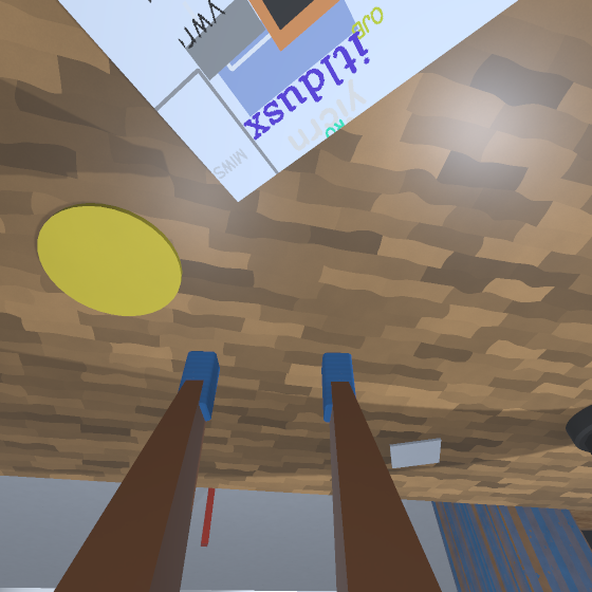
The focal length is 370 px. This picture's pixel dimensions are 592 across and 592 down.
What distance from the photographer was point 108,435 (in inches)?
15.73

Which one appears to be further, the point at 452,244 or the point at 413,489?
the point at 413,489

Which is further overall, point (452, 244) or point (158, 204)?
point (452, 244)

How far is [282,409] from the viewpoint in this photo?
0.379 metres

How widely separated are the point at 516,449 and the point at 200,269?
1.455ft

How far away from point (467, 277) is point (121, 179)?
9.56 inches

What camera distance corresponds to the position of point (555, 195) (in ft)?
0.759

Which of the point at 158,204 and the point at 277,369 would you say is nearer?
the point at 158,204

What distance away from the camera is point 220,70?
16.0 cm

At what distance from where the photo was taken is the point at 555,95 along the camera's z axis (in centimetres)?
19.4

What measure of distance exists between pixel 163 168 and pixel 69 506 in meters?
2.729

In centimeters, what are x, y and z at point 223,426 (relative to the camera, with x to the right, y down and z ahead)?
(-7.8, 14.0, 39.6)

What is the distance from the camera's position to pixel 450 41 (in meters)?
0.156

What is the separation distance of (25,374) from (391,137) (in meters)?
0.356

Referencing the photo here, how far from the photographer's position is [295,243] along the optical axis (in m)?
0.248

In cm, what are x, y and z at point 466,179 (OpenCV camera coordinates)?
(10.3, -7.1, 22.3)

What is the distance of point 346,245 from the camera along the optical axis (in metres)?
0.251
